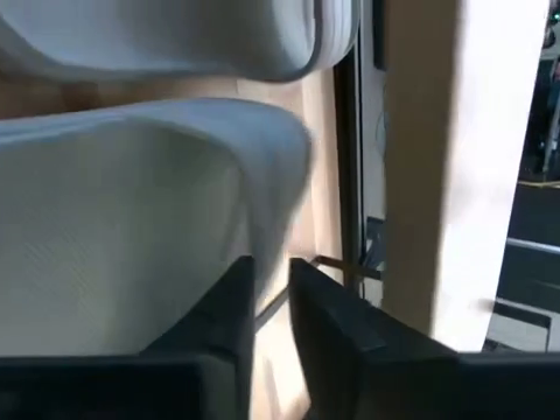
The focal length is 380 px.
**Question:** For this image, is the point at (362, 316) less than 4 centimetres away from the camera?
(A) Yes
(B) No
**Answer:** (B)

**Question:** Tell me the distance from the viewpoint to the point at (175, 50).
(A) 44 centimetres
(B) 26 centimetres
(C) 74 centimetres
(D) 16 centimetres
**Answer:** (D)

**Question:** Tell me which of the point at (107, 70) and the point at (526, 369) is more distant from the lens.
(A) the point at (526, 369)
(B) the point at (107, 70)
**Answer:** (B)

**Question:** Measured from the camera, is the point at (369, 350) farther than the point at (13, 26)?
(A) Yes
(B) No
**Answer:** (B)

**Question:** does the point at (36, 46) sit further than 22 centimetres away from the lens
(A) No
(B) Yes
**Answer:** (A)

